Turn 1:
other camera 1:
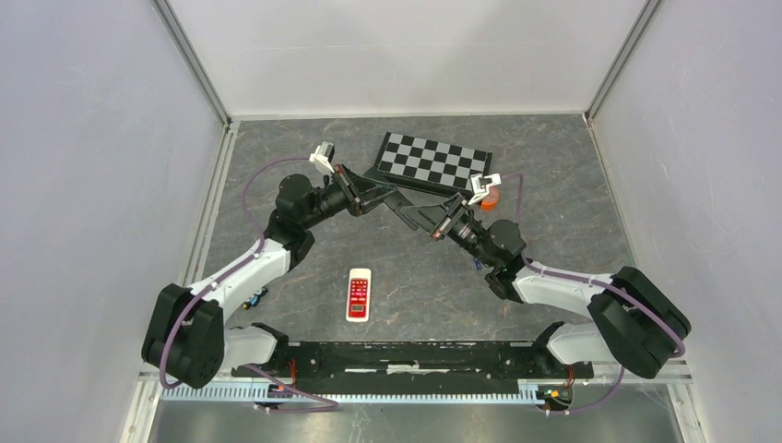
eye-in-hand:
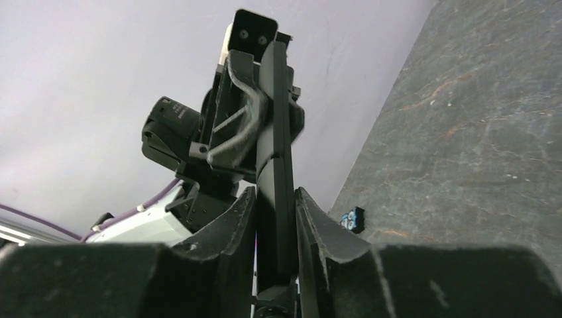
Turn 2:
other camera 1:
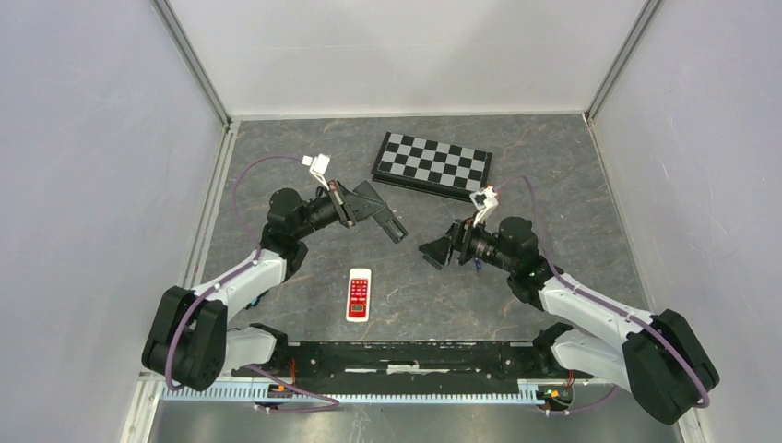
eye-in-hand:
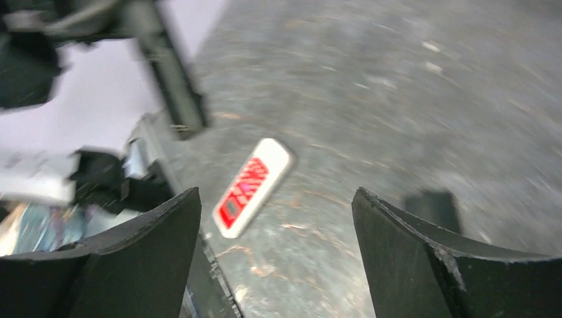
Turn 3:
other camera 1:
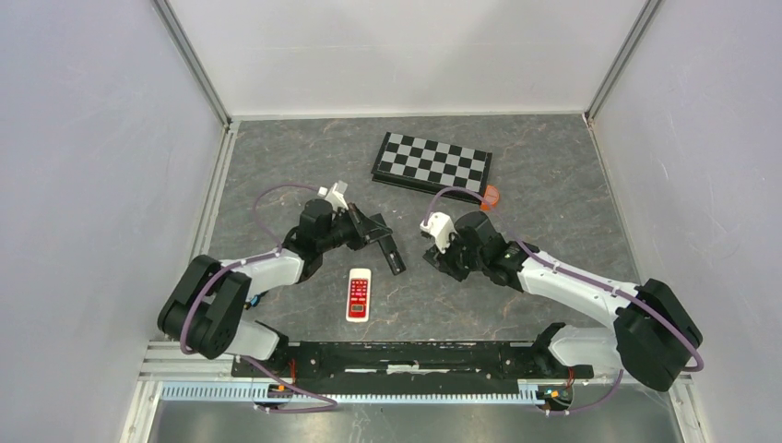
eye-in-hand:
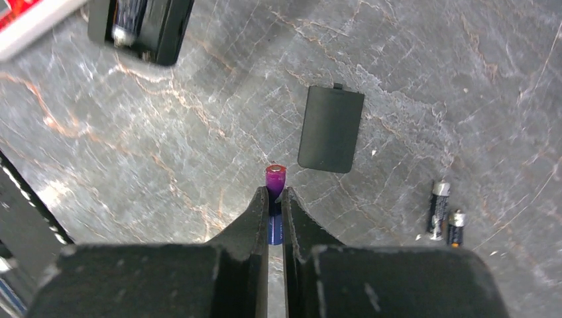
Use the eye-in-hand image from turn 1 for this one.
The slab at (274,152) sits 13.7 centimeters from the camera.
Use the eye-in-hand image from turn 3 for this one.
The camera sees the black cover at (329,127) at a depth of 19.5 centimeters.
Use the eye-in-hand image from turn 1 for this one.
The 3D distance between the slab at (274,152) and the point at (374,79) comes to 68.9 centimeters.
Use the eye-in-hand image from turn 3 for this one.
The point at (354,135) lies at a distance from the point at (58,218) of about 22.7 centimeters.
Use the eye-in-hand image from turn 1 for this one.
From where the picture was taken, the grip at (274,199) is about 12.4 centimeters away.
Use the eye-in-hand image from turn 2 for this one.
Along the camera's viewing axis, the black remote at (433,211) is 23.1 centimeters out.
